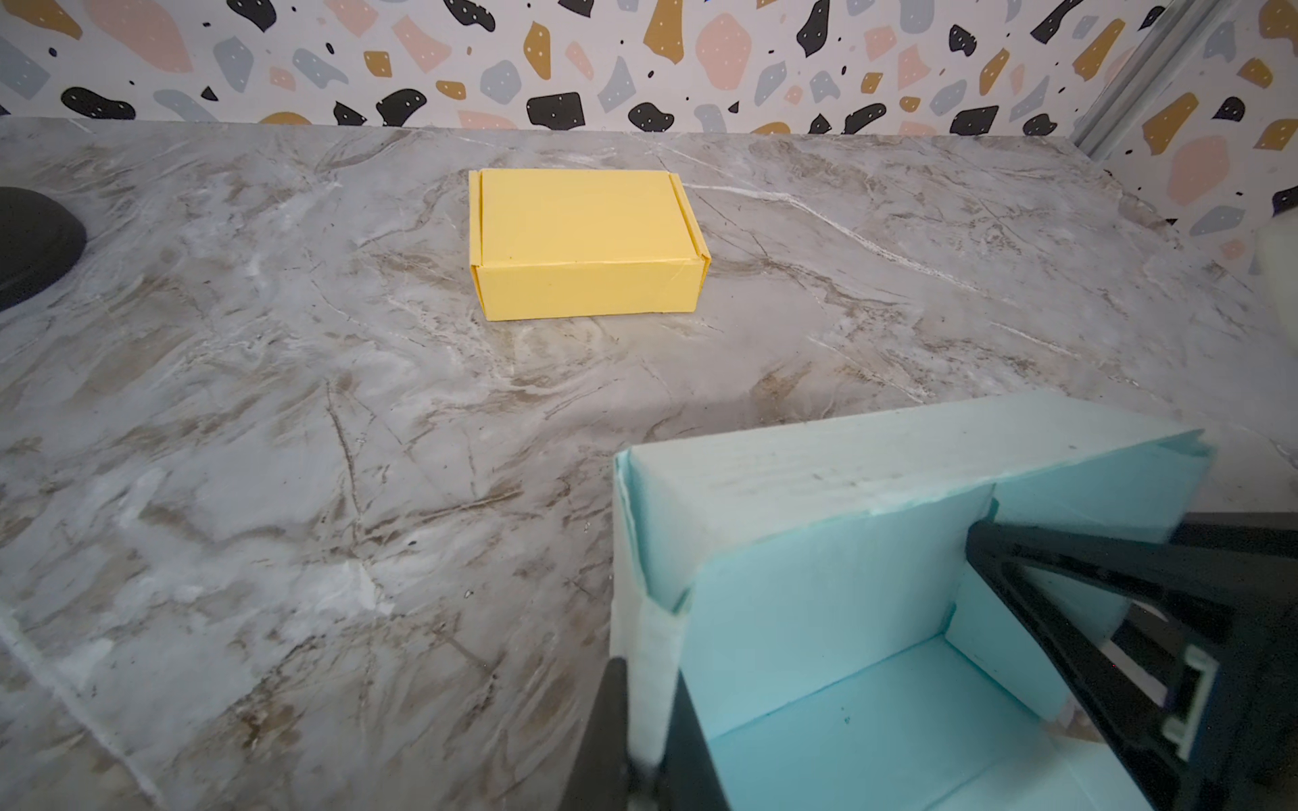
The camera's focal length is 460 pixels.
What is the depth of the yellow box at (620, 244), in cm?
30.1
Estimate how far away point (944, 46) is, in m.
0.486
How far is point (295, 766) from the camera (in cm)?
18.0
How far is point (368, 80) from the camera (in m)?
0.423
